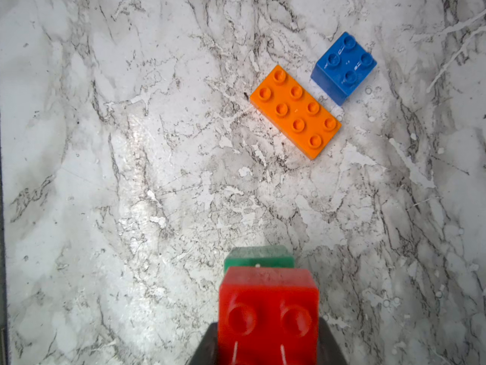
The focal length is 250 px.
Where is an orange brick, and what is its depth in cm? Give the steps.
Position in the image: (285, 103)
Opposite edges: (262, 81), (327, 143)
Size in the image = sqrt((327 - 262)**2 + (143 - 81)**2) = 90 px
True size ~ 6.4 cm
Distance = focal length * true size / size in the image = 250 * 6.4 / 90 = 17.8 cm
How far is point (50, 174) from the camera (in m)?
0.187
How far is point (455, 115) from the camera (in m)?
0.201
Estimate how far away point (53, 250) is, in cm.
18.4
